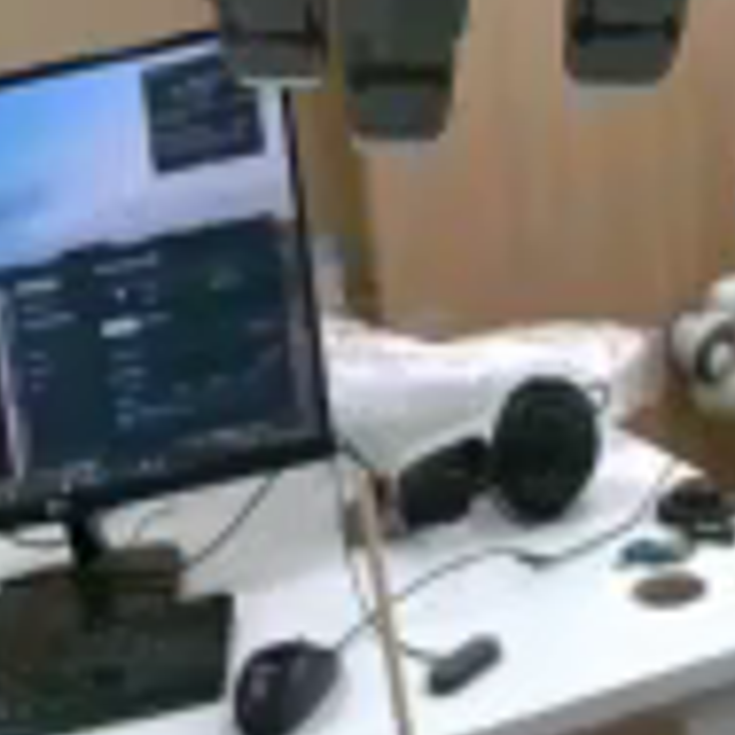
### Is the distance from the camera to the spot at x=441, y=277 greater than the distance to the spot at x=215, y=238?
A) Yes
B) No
A) Yes

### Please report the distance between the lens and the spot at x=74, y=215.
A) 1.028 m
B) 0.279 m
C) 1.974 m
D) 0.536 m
A) 1.028 m

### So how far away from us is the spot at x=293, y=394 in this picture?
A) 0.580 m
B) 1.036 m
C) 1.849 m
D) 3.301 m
B) 1.036 m

